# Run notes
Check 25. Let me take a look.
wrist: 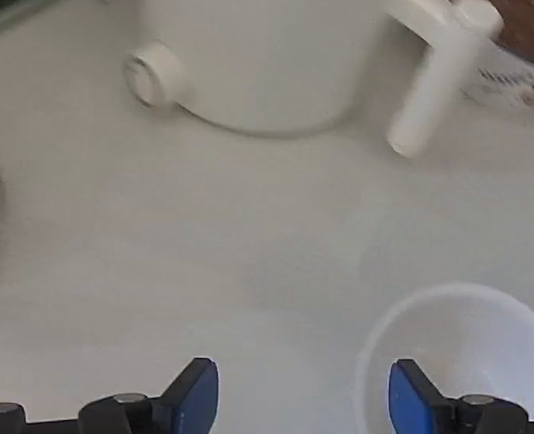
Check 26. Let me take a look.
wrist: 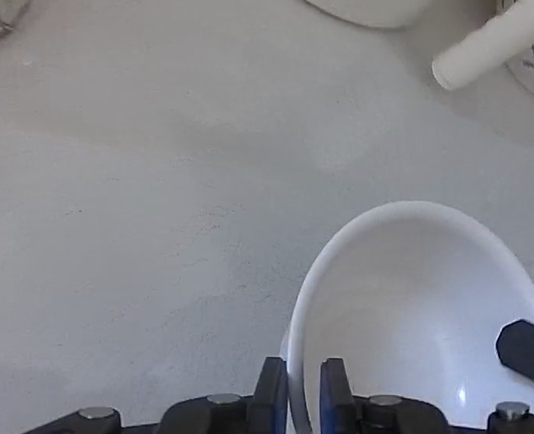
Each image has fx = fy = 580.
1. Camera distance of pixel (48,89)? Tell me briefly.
The camera depth at pixel (48,89) is 0.258 m.
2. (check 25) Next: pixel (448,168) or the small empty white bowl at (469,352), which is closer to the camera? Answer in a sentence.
Checking pixel (448,168) against the small empty white bowl at (469,352), the one with less depth is the small empty white bowl at (469,352).
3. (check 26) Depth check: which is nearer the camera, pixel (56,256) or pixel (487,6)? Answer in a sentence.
In the comparison between pixel (56,256) and pixel (487,6), the closer to the camera is pixel (56,256).
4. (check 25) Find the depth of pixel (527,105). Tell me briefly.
The distance from the camera to pixel (527,105) is 0.372 m.
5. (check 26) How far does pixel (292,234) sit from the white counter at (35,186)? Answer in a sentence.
The white counter at (35,186) and pixel (292,234) sit about 0.126 m from each other.
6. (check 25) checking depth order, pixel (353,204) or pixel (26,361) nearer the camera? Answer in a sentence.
Comparing how far pixel (353,204) and pixel (26,361) are from the camera, the nearer is pixel (26,361).
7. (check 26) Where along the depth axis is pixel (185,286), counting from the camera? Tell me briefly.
The distance between the lens and pixel (185,286) is 0.260 m.
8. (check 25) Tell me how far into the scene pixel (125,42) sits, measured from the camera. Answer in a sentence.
Seen from the camera, pixel (125,42) lies at a depth of 0.395 m.
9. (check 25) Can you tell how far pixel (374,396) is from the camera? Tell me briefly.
Pixel (374,396) lies at roughly 0.246 m from the camera.
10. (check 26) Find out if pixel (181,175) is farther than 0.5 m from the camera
No.
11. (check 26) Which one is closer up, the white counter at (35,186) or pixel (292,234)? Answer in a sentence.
Between the white counter at (35,186) and pixel (292,234), the one that comes first in depth is the white counter at (35,186).
